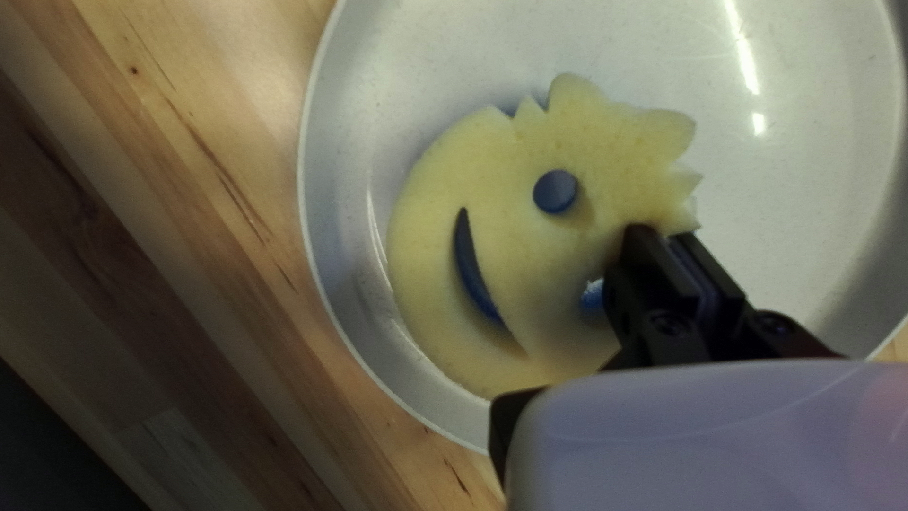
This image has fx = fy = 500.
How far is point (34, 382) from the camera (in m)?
0.221
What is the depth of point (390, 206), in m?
0.197
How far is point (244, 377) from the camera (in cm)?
22.7
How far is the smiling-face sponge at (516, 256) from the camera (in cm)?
15.4
